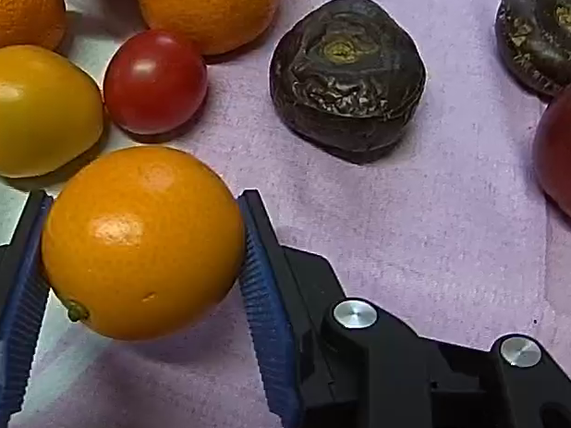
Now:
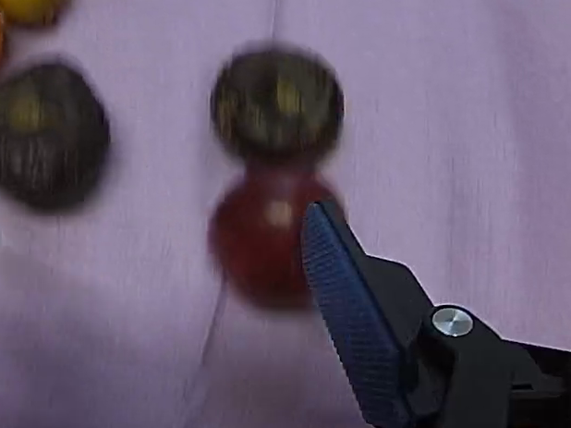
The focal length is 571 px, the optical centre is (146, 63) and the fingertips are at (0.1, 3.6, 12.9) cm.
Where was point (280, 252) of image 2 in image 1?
out of view
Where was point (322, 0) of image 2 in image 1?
out of view
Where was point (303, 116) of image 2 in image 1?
out of view
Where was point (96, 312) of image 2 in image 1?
[435, 254]
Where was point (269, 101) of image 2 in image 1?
[554, 24]
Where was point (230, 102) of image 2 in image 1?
[520, 29]
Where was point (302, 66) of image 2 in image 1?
out of view
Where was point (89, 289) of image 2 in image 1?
[423, 231]
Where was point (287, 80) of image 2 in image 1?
[565, 4]
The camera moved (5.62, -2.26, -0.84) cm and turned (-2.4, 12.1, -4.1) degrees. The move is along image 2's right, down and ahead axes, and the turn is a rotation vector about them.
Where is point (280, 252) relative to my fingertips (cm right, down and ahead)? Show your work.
Match in image 1: out of view, so can't triangulate
Estimated depth ~ 13.2 cm
Right of the camera ~ 3.3 cm
Down from the camera ~ 4.7 cm
Offset = (right, down, depth) - fingertips = (3.3, 4.7, 13.2) - (0.1, 3.6, 12.9) = (3.2, 1.1, 0.3) cm
Would closing now pinch that exact spot? maybe
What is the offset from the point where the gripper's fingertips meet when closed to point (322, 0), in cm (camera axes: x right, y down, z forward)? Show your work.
Match in image 1: out of view, so can't triangulate
Estimated depth ~ 22.4 cm
Right of the camera ~ 7.2 cm
Down from the camera ~ -2.6 cm
Offset = (right, down, depth) - fingertips = (7.2, -2.6, 22.4) - (0.1, 3.6, 12.9) = (7.1, -6.2, 9.5) cm
Would closing now pinch that exact spot? no
